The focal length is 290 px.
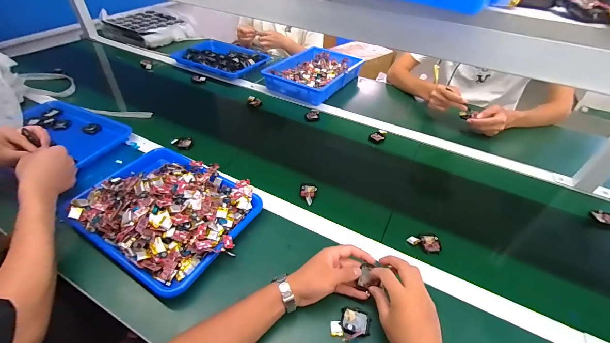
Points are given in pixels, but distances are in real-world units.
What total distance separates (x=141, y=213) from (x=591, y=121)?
8.798 ft

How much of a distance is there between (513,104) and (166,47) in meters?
1.444

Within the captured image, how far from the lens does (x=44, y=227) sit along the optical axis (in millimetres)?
459

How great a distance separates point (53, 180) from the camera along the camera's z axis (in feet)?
1.677

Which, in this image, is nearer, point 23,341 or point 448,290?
point 23,341

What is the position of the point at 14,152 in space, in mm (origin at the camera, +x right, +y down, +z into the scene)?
(-582, -38, 574)

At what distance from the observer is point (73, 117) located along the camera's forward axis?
810 millimetres

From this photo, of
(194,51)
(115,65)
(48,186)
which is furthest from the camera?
(115,65)

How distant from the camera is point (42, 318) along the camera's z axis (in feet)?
1.377

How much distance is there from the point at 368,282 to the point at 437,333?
0.377ft

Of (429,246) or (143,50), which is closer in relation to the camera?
(429,246)

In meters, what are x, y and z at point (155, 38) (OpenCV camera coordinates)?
(-0.630, -0.558, 1.205)

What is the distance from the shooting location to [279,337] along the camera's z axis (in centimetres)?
44.6

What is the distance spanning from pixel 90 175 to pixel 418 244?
0.734m

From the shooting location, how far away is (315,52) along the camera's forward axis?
115.8cm

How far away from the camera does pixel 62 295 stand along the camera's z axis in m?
0.475

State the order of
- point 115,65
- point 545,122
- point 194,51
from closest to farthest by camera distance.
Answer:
1. point 545,122
2. point 194,51
3. point 115,65

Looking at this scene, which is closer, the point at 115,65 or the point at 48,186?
the point at 48,186

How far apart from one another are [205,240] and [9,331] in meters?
0.265

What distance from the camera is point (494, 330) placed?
460mm

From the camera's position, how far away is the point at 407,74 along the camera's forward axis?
3.295ft

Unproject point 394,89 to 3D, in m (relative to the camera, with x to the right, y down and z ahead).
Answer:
(0.328, -0.302, 1.059)

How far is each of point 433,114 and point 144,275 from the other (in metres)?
0.917
